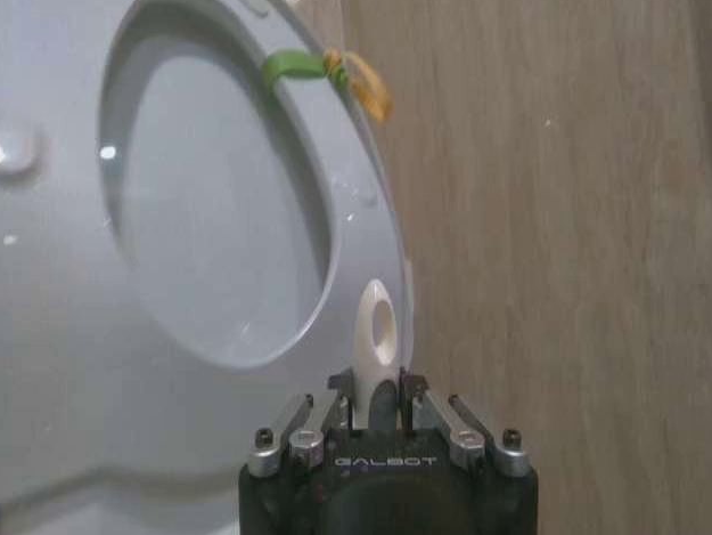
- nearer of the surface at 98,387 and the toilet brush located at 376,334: the toilet brush located at 376,334
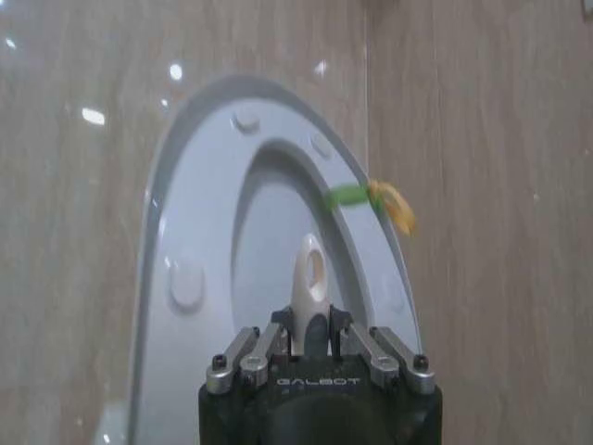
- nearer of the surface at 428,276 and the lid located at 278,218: the lid located at 278,218
